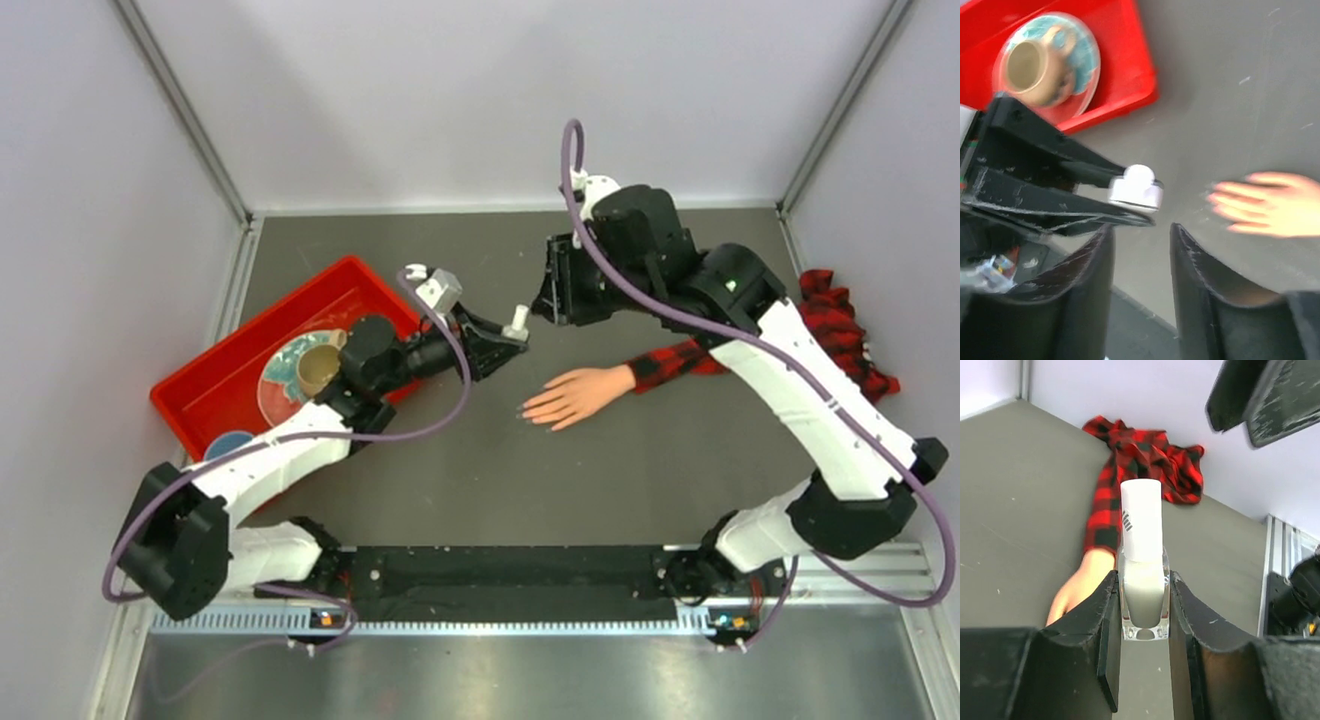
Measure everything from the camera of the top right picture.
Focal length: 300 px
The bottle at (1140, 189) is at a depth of 8 in.
